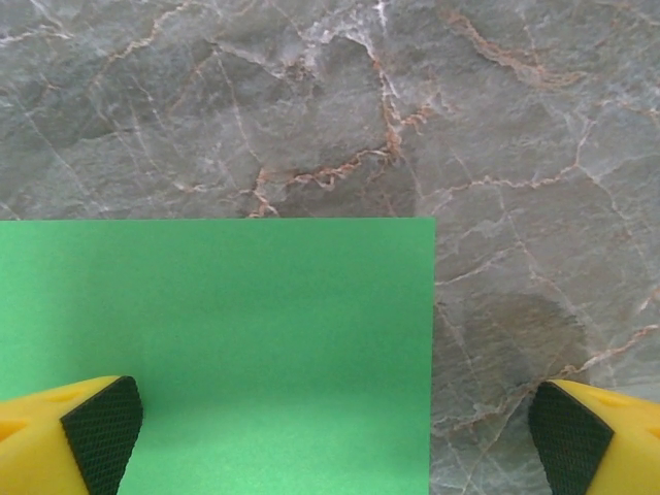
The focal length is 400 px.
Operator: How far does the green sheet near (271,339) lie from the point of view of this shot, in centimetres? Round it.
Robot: 9 centimeters
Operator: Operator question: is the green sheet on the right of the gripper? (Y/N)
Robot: N
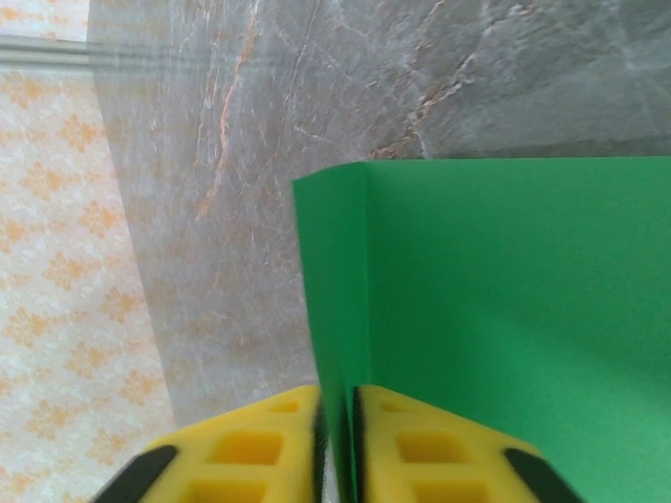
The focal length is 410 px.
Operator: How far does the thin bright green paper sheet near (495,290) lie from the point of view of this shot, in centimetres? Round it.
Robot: 10 centimeters
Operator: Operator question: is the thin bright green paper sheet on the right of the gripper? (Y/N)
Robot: Y
